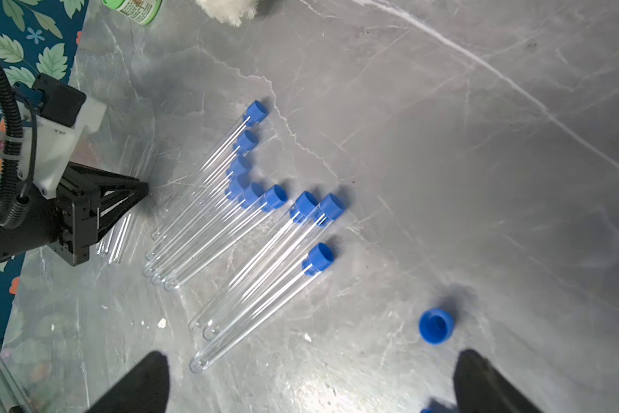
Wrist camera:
The estimated depth of the blue stopper located at column 318, row 257 from the camera is 21 cm.
